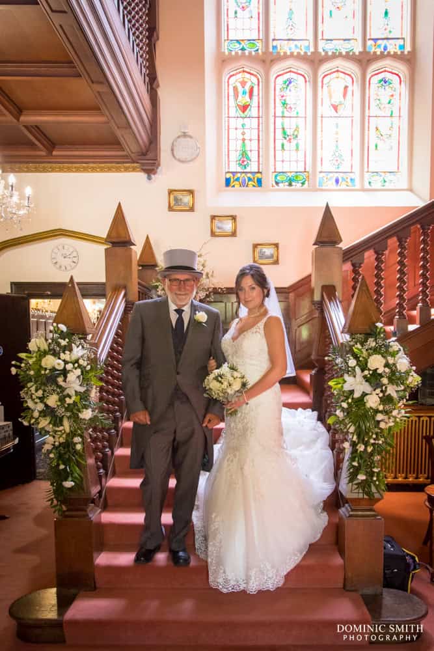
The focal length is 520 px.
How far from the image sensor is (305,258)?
24.7ft

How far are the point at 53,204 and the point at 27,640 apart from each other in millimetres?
5857

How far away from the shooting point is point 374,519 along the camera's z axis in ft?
10.6

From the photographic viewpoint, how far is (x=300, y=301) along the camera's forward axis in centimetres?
714

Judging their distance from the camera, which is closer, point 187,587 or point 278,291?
point 187,587

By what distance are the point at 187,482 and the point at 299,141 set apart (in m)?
6.21

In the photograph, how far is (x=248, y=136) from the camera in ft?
26.0

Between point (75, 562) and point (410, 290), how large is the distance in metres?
5.02

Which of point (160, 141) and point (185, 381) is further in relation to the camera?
point (160, 141)

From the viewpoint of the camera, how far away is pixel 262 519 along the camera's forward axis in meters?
3.07

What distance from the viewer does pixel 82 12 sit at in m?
3.64

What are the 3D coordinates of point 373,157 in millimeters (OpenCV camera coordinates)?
(2391, -2565, 7941)

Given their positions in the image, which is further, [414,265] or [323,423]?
[414,265]

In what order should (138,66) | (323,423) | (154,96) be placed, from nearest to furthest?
(323,423) < (138,66) < (154,96)

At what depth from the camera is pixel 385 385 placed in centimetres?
308

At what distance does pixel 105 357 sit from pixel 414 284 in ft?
14.6

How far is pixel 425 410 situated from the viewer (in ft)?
19.4

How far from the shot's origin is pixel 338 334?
3.71 meters

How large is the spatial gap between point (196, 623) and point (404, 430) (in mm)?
3759

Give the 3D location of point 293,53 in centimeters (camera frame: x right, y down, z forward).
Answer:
(116, -409, 784)

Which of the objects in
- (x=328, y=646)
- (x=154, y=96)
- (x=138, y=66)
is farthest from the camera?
(x=154, y=96)

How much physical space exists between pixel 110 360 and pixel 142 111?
356 cm

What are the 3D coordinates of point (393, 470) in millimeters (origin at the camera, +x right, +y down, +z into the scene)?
(2001, 1644, 5887)
